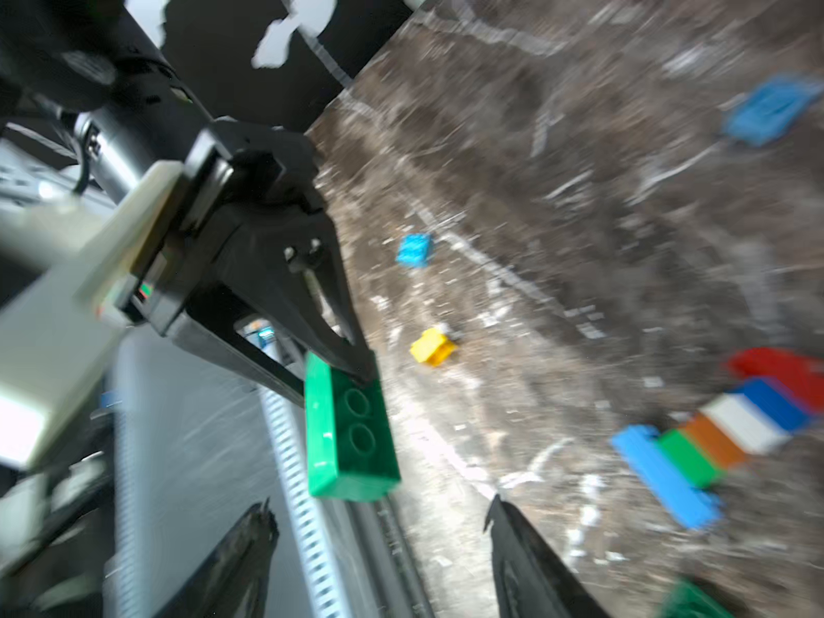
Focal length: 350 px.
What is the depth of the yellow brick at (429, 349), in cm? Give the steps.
True size ≈ 3.7 cm
Edges: (418, 361), (445, 335)
Size in pixels = √((445 − 418)² + (361 − 335)²) = 37 px
Distance = focal length × true size ÷ size in pixels = 350 × 3.7 ÷ 37 = 35.0 cm
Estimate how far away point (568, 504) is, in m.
0.287
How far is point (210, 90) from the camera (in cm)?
57.9
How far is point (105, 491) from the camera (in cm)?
64.1
